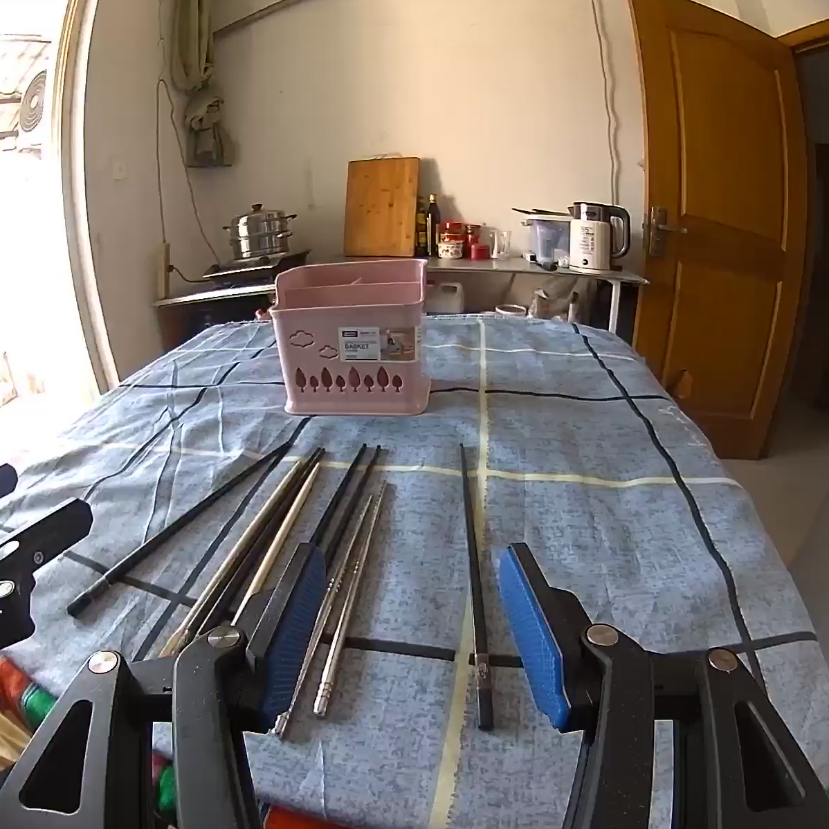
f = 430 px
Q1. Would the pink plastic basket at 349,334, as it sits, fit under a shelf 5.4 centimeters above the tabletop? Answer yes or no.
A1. No

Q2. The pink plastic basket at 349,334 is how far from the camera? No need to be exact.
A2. 38 centimeters.

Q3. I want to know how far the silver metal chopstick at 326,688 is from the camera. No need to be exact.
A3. About 17 centimeters from the camera.

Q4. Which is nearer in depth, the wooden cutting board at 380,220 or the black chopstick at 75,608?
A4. Pretty sure it's the black chopstick.

